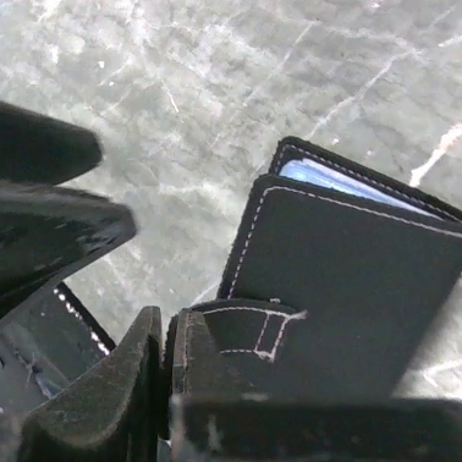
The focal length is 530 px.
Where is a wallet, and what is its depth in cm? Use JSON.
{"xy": [353, 246], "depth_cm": 16.6}
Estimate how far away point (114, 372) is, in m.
0.096
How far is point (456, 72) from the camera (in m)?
0.171
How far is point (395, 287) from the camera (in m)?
0.171
